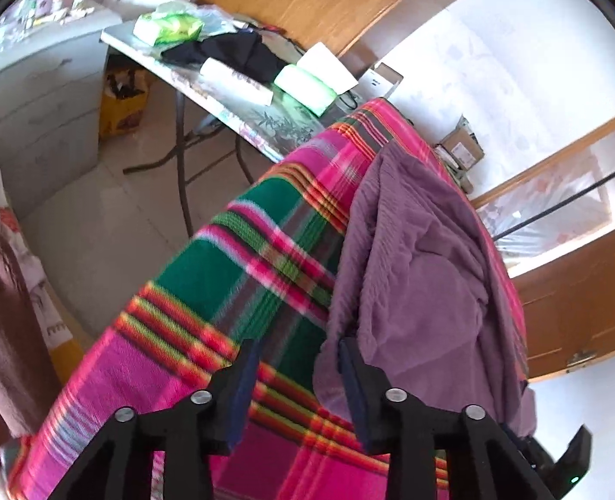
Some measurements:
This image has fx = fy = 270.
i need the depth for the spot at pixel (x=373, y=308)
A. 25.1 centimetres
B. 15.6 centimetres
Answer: B.
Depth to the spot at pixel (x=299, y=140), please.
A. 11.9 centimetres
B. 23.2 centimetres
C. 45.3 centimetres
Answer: C.
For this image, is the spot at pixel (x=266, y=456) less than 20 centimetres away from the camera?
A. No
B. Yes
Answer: B.
